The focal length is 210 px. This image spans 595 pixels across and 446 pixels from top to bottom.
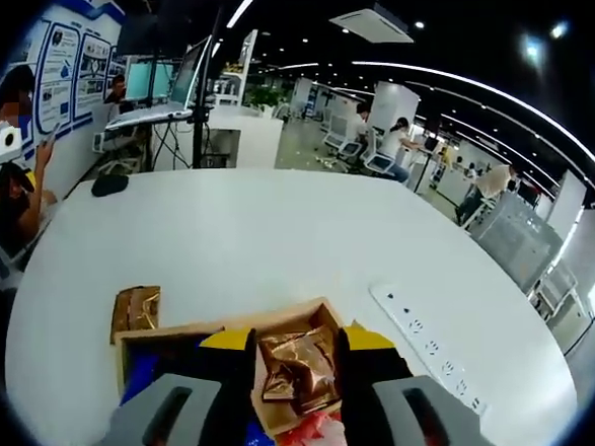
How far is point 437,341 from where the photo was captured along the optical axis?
0.730 ft

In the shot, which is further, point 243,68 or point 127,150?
point 243,68

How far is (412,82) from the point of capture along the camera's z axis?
152.03 inches

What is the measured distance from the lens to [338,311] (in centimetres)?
24.8

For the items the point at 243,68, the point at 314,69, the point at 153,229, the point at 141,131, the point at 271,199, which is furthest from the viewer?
the point at 314,69

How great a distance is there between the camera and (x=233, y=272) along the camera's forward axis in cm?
26.5

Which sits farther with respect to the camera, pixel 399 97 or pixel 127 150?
pixel 399 97

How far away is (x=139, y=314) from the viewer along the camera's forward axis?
0.532 feet

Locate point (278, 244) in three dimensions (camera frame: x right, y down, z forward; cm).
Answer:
(-3.0, 3.4, 33.3)

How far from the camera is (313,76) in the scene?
4821 mm

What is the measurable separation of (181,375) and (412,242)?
499mm

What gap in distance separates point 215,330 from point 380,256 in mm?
311

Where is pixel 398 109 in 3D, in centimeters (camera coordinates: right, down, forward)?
(245.7, -278.4, 425.0)

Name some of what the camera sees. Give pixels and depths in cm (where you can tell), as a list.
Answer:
- gold snack packet [297,368]: 14.7 cm
- wooden box [214,326]: 15.2 cm
- person [7,189]
- red packet [316,436]
- black mouse [108,184]
- white power strip [423,354]: 20.3 cm

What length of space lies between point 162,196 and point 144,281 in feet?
0.740

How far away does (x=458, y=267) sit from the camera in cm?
40.7

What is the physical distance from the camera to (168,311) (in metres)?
0.189

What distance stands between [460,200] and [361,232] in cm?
507.8
